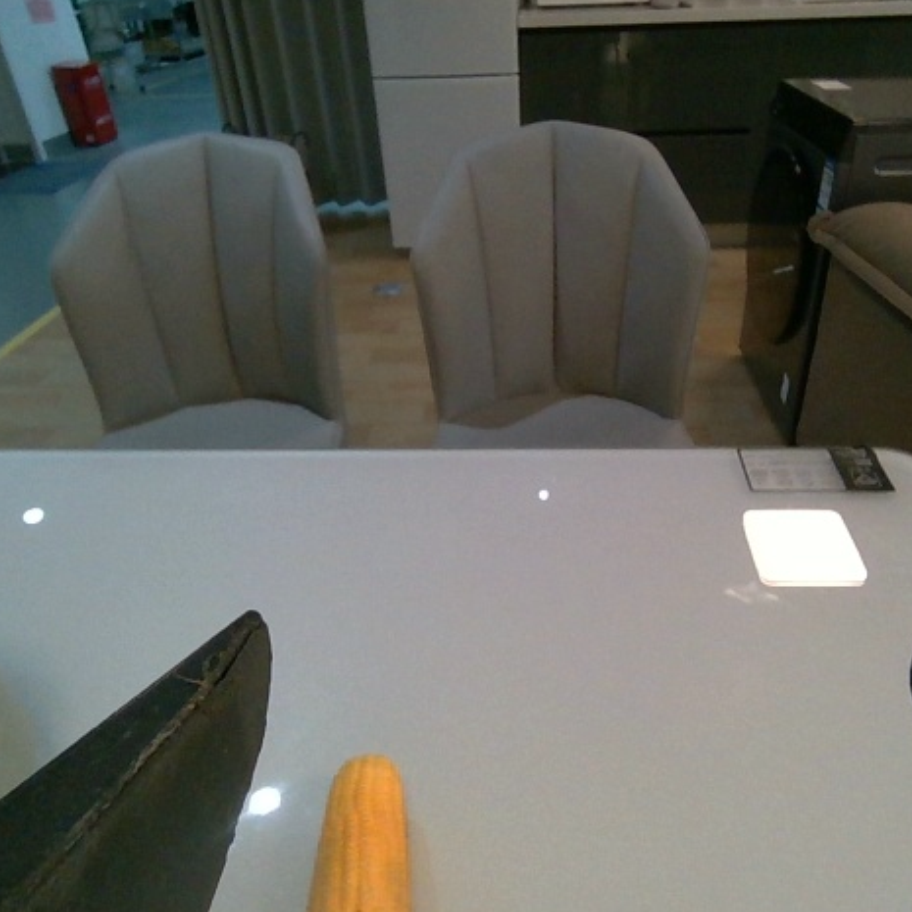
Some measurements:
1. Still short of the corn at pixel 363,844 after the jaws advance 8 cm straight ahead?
Yes.
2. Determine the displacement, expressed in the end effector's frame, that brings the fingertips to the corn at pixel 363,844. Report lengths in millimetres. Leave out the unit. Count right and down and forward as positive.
[-90, 288, 167]
